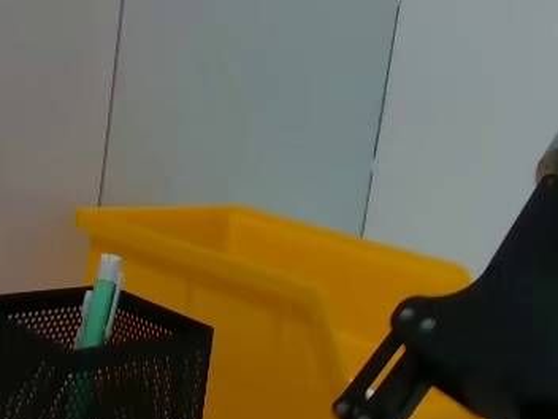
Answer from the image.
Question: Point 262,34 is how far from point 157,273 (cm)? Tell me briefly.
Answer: As the crow flies, point 157,273 to point 262,34 is 29 centimeters.

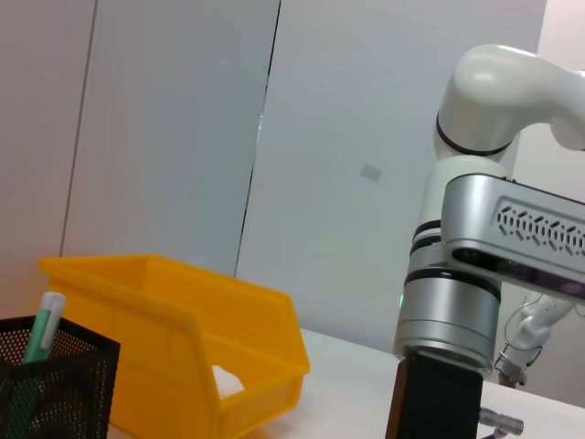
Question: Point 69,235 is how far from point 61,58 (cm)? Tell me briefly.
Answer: As the crow flies, point 61,58 to point 69,235 is 18 centimeters.

